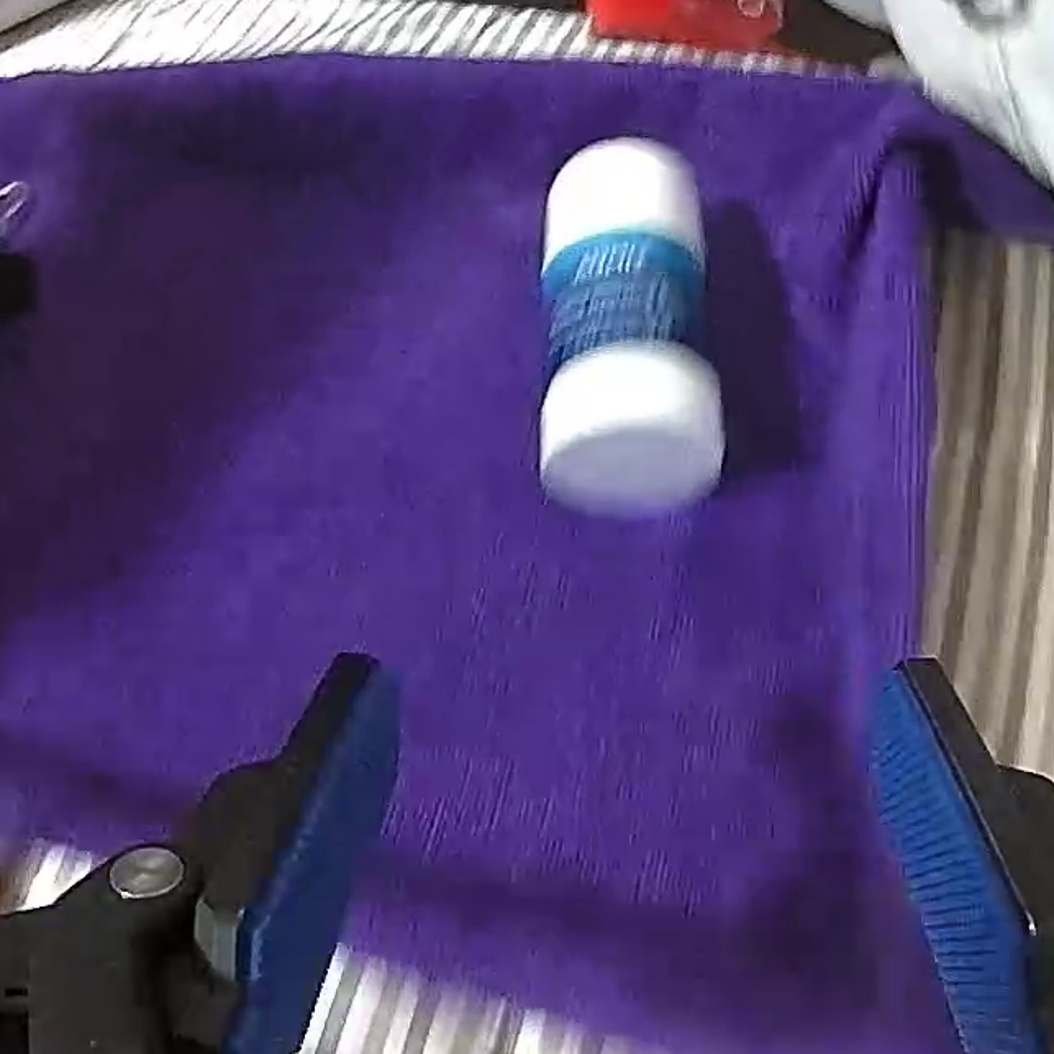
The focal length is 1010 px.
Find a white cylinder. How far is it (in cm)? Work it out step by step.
Location: (630, 402)
Edge pixels: (549, 327), (704, 327)
Apparent span = 704 - 549 = 155 px
Physical span ≈ 3.1 cm
Depth = focal length × physical span / apparent span = 1010 × 3.1 / 155 = 20.2 cm
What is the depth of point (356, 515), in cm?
21.8
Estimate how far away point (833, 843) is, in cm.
17.3
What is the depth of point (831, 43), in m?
0.280
